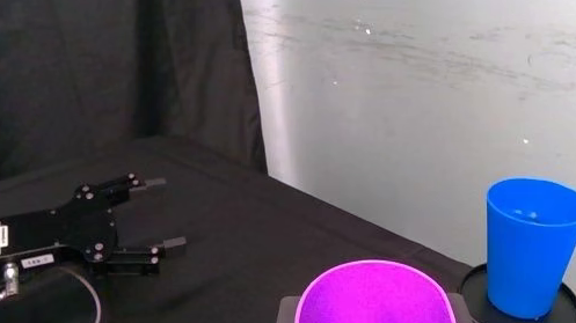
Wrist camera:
the blue cup at <531, 234> measured length (m): 0.095
the blue cup at <531, 234> z distance from camera (m): 0.273
